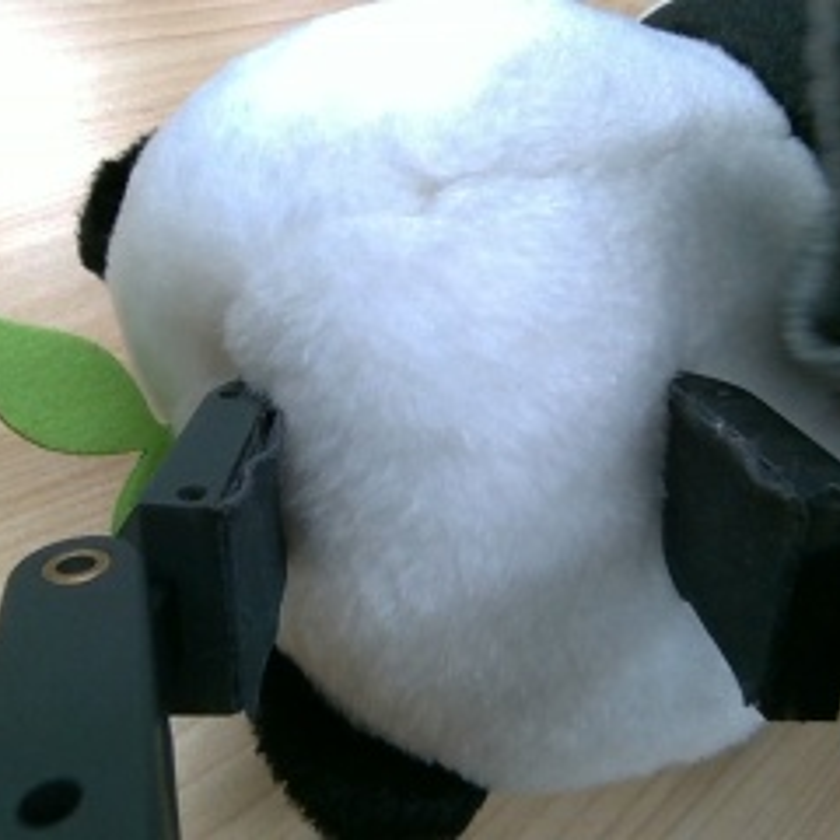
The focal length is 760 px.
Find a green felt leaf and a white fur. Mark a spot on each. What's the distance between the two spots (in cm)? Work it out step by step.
Green felt leaf: pixel (54, 386), depth ~ 17.9 cm
White fur: pixel (477, 383), depth ~ 8.6 cm
Gap across the image ~ 9.0 cm
Depth gap = 17.9 - 8.6 = 9.3 cm
Straight-line distance = sqrt(gap across the image**2 + depth gap**2) = sqrt(9.0**2 + 9.3**2) = 12.9 cm
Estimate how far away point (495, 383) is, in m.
0.086
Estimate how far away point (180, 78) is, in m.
0.257
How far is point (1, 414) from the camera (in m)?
0.172
